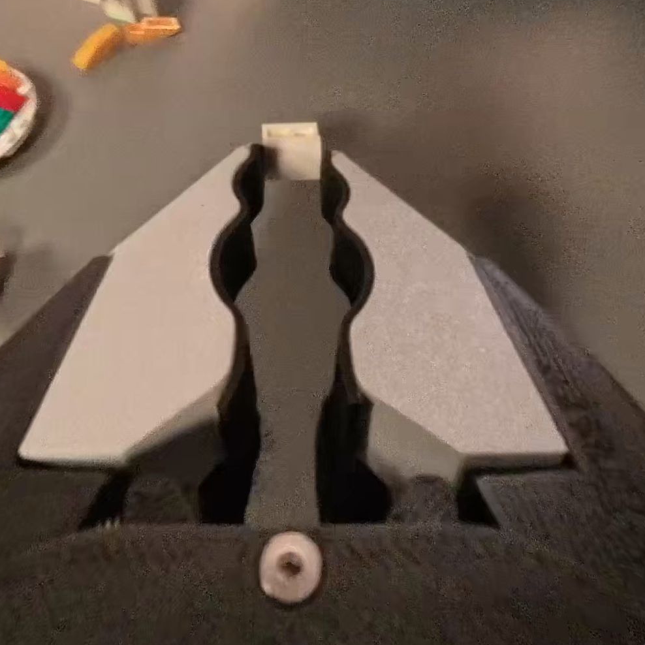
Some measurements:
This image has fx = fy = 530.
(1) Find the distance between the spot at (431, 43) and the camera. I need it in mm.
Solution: approximately 228 mm
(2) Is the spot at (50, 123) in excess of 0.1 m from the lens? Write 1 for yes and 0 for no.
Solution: 1
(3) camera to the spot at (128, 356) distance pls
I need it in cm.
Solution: approximately 7.8 cm
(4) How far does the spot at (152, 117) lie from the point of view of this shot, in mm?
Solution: approximately 211 mm
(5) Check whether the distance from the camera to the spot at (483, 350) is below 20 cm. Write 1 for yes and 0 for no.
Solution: 1
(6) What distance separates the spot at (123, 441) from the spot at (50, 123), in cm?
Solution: approximately 19.7 cm
